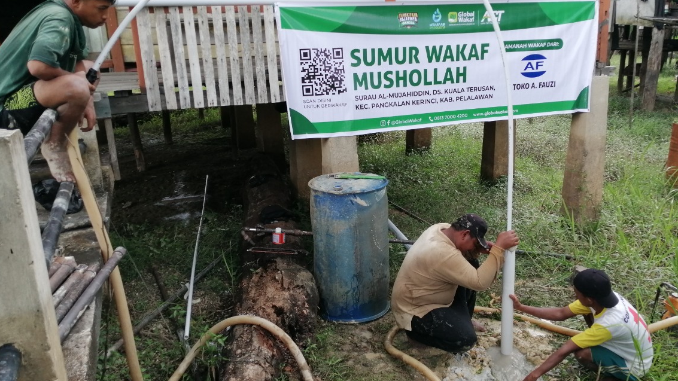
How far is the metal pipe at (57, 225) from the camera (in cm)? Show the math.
Edges: (72, 182), (46, 265)
True size ≈ 31.4 cm
Apparent size = sqrt((72 - 46)^2 + (265 - 182)^2) = 87 px
Focal length ≈ 540 px
Depth = focal length * true size / apparent size = 540 * 31.4 / 87 = 194.9 cm
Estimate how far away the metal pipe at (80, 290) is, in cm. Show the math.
Edges: (97, 262), (56, 317)
True size ≈ 28.5 cm
Apparent size = sqrt((97 - 56)^2 + (317 - 262)^2) = 69 px
Depth = focal length * true size / apparent size = 540 * 28.5 / 69 = 223.0 cm
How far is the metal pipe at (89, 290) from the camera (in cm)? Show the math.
Edges: (123, 246), (59, 336)
True size ≈ 42.9 cm
Apparent size = sqrt((123 - 59)^2 + (336 - 246)^2) = 110 px
Depth = focal length * true size / apparent size = 540 * 42.9 / 110 = 210.6 cm
